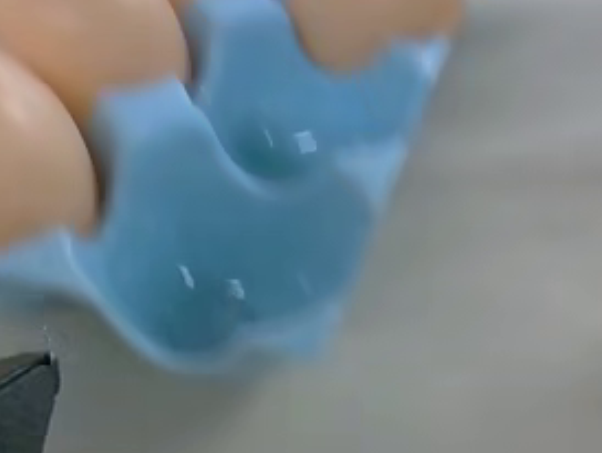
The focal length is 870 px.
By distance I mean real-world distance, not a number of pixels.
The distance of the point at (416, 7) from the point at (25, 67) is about 0.09 metres.
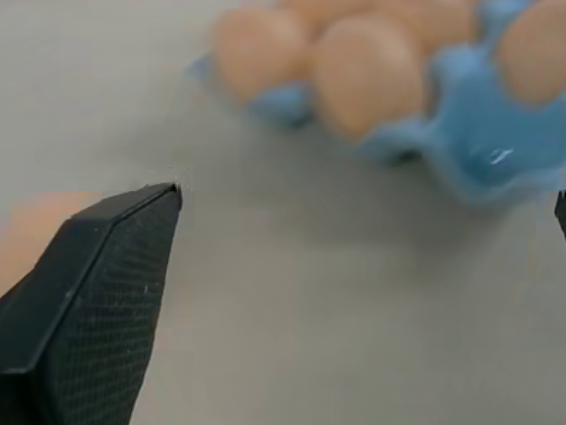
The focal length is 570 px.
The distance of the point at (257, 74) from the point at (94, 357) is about 0.15 metres.
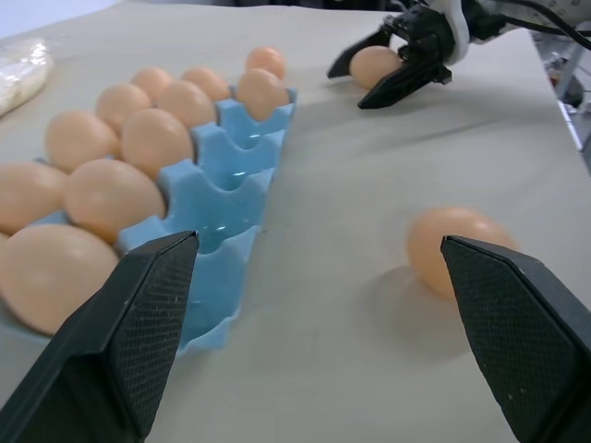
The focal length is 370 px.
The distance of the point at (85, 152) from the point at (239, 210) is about 0.10 metres.
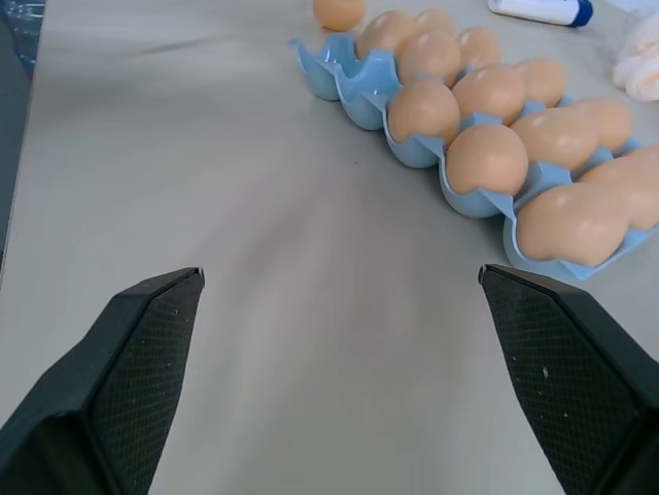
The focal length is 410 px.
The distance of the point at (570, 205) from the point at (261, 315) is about 0.15 metres.
